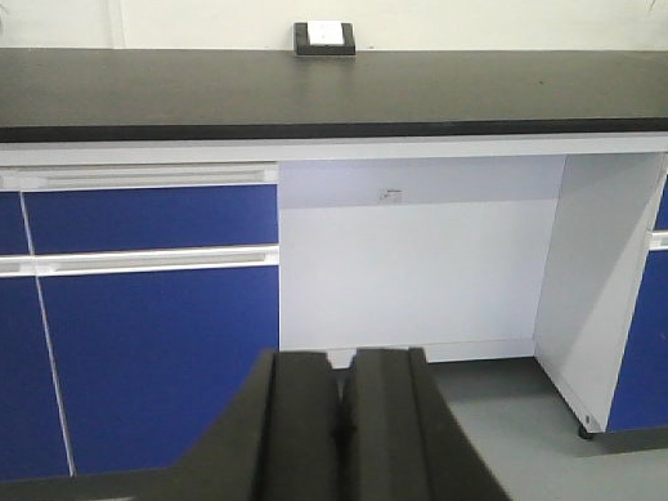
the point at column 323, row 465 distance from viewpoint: 3.4 inches
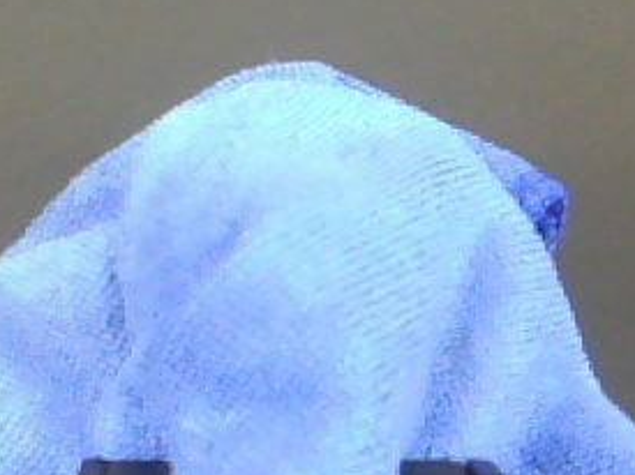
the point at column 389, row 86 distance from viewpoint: 10.2 inches
